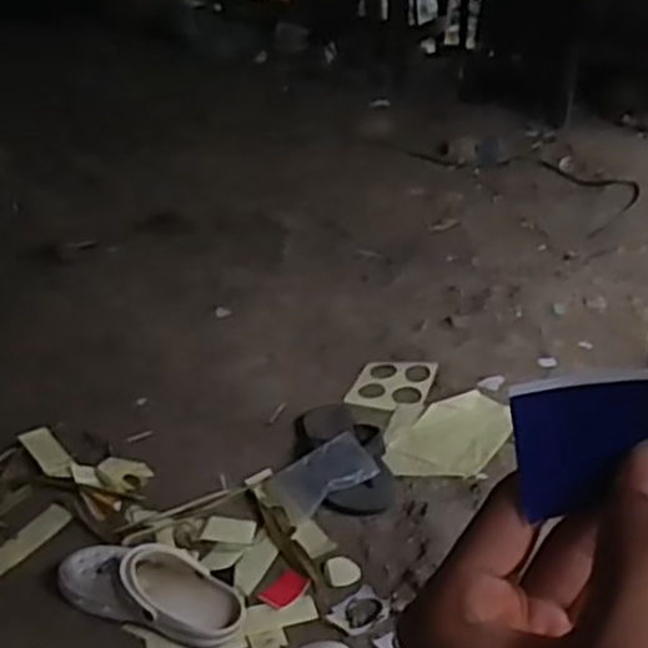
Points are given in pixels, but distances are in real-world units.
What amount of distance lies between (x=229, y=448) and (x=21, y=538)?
31.5cm

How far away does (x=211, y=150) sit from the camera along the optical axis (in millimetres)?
2337

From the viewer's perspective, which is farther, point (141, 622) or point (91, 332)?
point (91, 332)

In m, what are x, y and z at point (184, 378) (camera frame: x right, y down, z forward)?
(-0.227, 0.100, 1.450)

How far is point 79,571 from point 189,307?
71.8 cm

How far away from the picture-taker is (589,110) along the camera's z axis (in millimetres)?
2524

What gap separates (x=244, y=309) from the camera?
1646 mm

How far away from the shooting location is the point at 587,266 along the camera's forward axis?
1738mm

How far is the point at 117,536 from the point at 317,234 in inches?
38.60

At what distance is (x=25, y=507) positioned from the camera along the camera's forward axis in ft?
3.86

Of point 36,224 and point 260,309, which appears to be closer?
point 260,309

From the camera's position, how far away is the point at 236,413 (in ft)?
4.51

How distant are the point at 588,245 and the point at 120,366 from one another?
40.47 inches

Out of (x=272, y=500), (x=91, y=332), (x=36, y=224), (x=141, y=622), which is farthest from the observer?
(x=36, y=224)

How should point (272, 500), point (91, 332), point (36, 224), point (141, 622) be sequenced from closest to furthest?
1. point (141, 622)
2. point (272, 500)
3. point (91, 332)
4. point (36, 224)

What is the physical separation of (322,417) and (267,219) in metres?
0.83

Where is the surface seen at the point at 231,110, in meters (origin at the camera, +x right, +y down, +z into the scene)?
(-0.248, -0.591, 2.611)

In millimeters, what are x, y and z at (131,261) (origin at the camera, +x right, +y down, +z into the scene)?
(-381, -113, 1821)

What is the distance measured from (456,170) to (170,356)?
1123 millimetres

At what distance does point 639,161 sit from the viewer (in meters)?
2.22

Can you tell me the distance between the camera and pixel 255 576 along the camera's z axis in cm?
106.8

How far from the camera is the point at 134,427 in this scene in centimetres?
133.0
